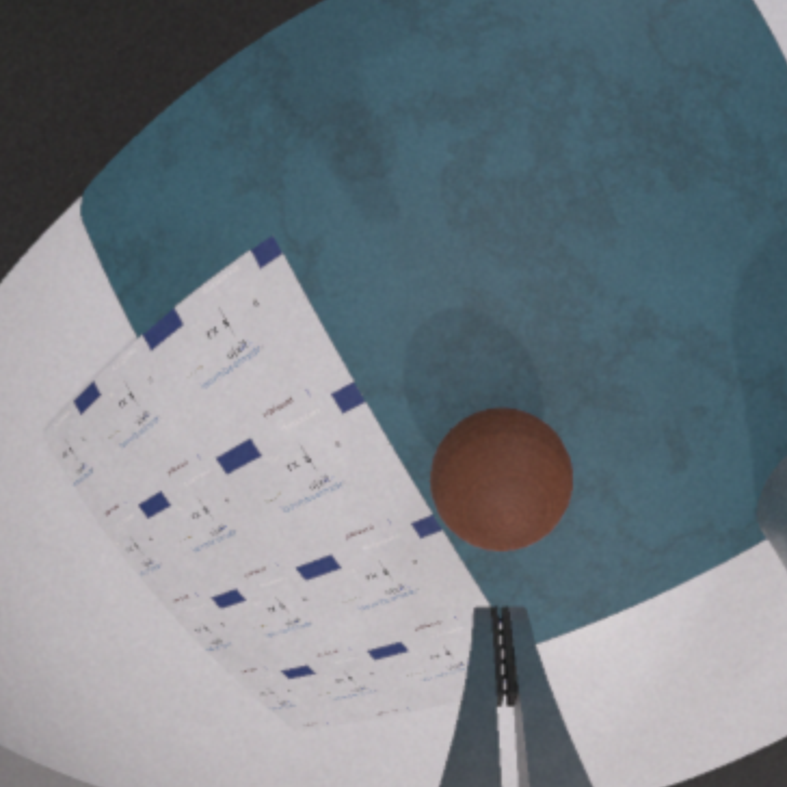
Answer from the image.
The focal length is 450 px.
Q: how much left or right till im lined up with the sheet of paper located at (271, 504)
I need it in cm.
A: Roughly 10.7 centimetres to the left.
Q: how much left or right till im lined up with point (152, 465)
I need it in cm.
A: Roughly 17.9 centimetres to the left.
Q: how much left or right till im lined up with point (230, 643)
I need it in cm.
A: Roughly 16.6 centimetres to the left.
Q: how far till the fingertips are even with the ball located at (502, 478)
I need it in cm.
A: 5.3 centimetres along the approach axis.
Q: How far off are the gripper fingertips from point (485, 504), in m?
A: Distance is 0.051 metres.
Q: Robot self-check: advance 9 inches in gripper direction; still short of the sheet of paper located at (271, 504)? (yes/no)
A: no
